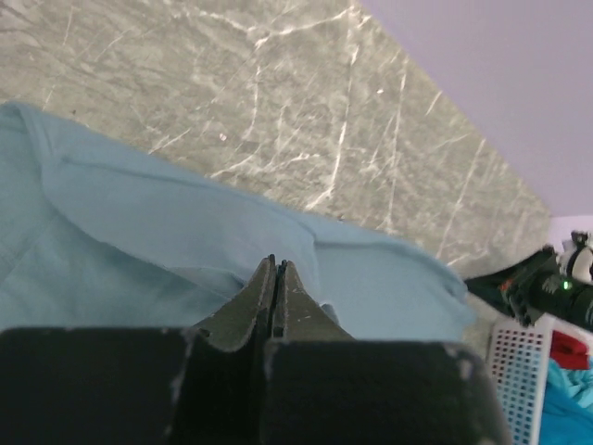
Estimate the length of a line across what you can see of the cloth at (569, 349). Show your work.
Real size: about 5.6 cm
Edges: (569, 336), (569, 368)
Size in pixels = 368 - 336 = 32 px
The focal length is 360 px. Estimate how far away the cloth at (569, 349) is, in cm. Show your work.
Distance = focal length * real size / size in pixels = 360 * 5.6 / 32 = 63.0 cm
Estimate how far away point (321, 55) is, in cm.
44.0
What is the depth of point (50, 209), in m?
0.273
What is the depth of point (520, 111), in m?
0.581
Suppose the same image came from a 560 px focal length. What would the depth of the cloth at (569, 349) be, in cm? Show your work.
Distance = focal length * real size / size in pixels = 560 * 5.6 / 32 = 98.0 cm
